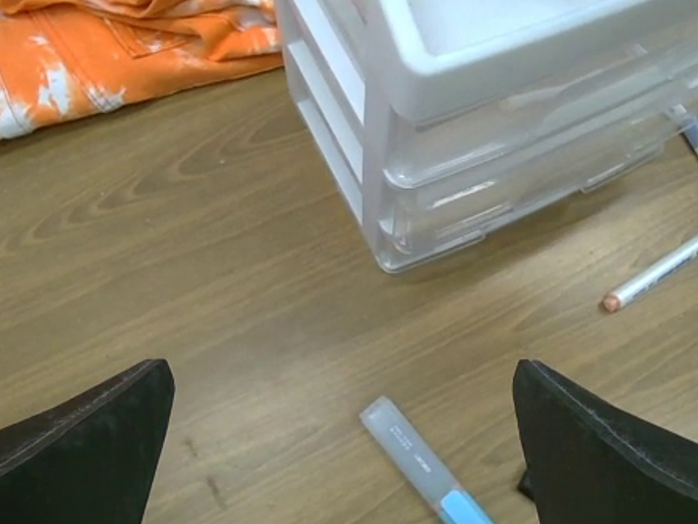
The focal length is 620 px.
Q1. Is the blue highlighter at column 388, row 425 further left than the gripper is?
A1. nope

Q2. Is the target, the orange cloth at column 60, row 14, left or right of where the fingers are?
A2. left

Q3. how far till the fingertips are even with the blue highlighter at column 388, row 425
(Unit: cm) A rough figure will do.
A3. 11 centimeters

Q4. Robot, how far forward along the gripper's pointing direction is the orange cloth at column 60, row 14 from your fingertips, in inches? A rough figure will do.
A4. 15 inches

